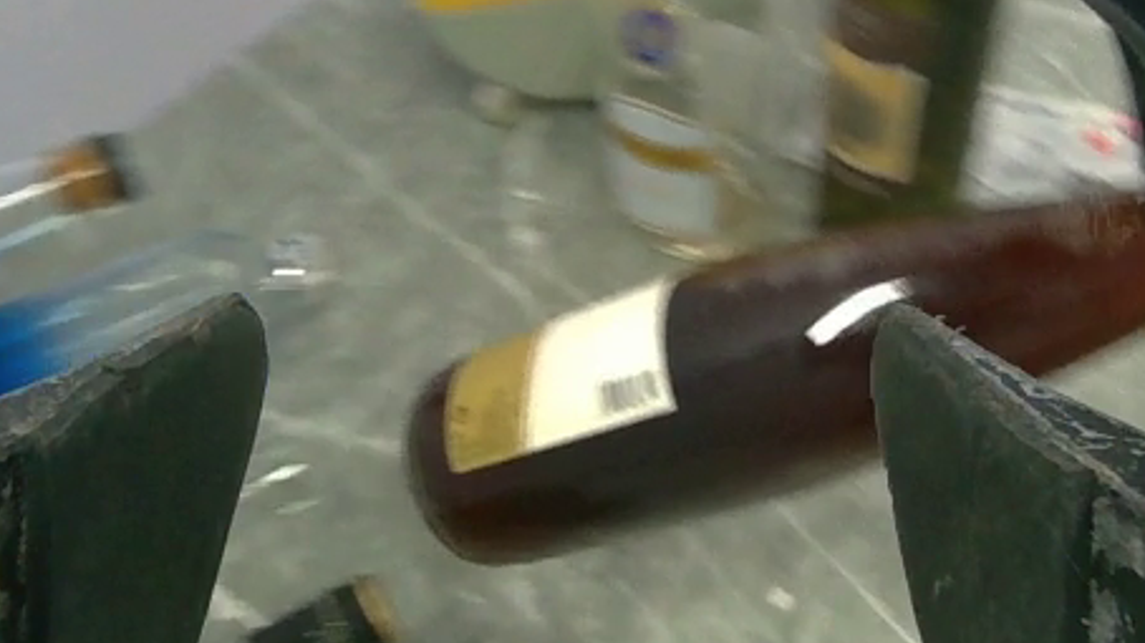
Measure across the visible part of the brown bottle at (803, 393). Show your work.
Physical size ≈ 6.5 cm
Endpoints: (764, 251), (827, 477)
Apparent size = √((827 − 764)² + (477 − 251)²) = 235 px
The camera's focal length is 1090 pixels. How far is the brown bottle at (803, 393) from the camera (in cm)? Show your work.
Distance = focal length × physical size ÷ apparent size = 1090 × 6.5 ÷ 235 = 30.1 cm
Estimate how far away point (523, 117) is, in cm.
66.1
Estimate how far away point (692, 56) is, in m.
0.477
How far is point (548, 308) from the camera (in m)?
0.551
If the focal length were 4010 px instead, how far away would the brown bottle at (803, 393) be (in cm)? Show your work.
Distance = focal length × physical size ÷ apparent size = 4010 × 6.5 ÷ 235 = 110.9 cm
